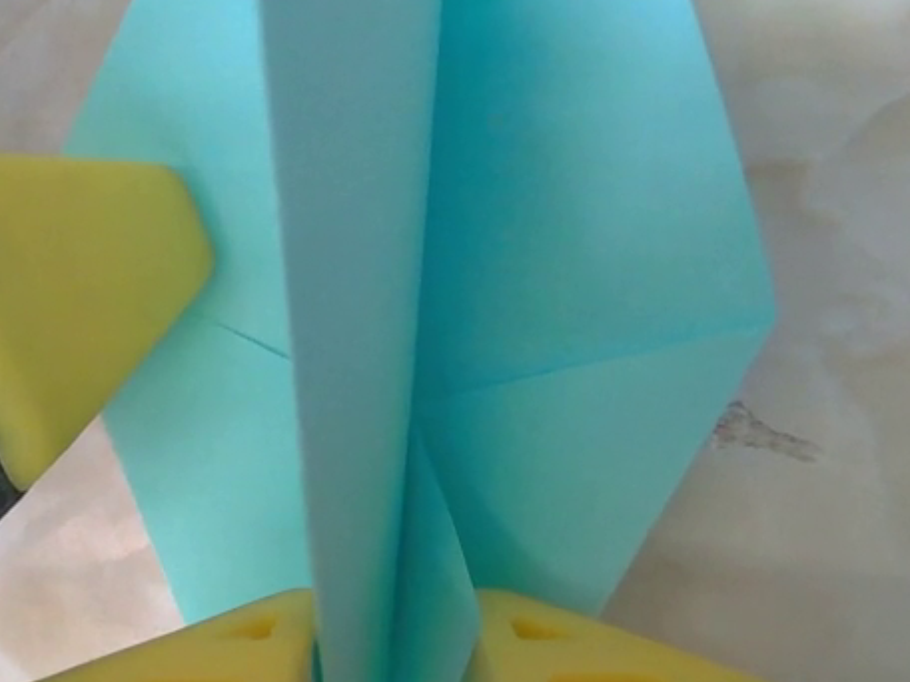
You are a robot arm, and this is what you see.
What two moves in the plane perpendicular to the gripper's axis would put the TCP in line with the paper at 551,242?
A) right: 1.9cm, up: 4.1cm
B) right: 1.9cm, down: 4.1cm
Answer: A
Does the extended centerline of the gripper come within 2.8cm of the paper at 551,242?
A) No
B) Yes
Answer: A
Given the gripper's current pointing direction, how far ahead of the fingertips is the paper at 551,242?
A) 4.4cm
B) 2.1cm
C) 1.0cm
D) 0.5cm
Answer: B
